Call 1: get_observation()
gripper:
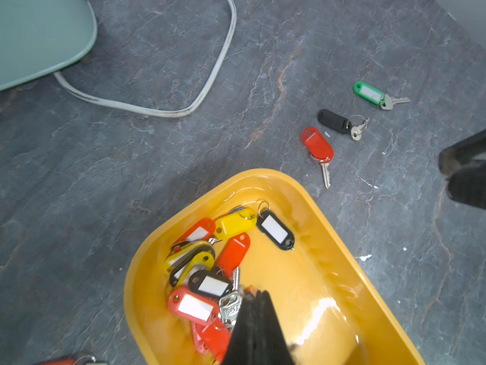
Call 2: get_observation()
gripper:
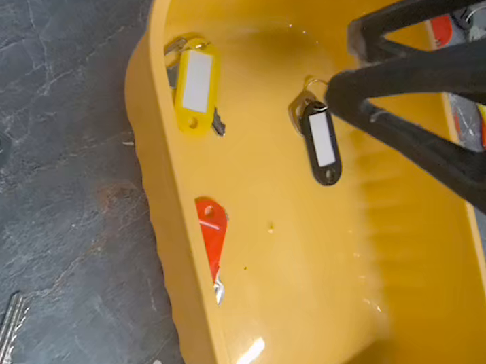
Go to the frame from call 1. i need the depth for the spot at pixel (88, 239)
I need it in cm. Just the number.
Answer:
21.6
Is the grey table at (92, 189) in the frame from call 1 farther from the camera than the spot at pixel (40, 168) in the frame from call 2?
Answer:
Yes
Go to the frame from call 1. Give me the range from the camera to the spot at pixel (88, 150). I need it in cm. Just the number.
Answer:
23.5
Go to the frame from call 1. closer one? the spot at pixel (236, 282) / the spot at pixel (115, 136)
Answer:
spot at pixel (236, 282)
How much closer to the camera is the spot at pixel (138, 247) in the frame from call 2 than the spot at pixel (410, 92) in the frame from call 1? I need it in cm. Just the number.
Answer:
7.6
